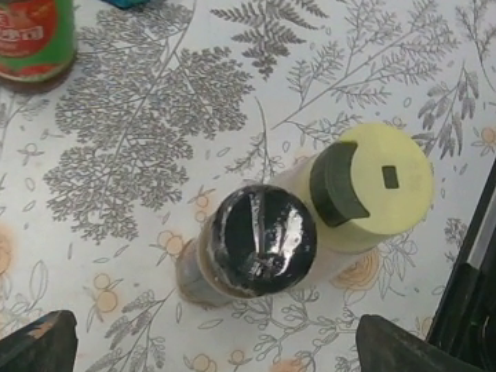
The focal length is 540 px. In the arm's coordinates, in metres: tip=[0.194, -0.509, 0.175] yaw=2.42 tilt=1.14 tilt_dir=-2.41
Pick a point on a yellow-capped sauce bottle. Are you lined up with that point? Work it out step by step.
Yellow-capped sauce bottle: at (364, 188)
Where the gripper would land if lowered vertically: (153, 359)
Offset right in the image ≈ 0.066 m
Offset up in the image ≈ 0.060 m
Image right, in the arm's axes = (cos(yaw), sin(yaw)) = (cos(2.42), sin(2.42)) = (-0.751, 0.661)
Image up, in the arm's axes = (-sin(yaw), cos(yaw)) = (-0.661, -0.751)
Move = offset right × image right + offset up × image up = 0.066 × (-0.751, 0.661) + 0.060 × (-0.661, -0.751) = (-0.089, -0.001) m
Target = tip + move = (0.194, -0.509) + (-0.089, -0.001) = (0.105, -0.510) m
Length of the move = √((-0.089)² + (-0.001)²) = 0.089 m
Lined up (within 0.02 m)? 0.089 ≥ 0.02, so no
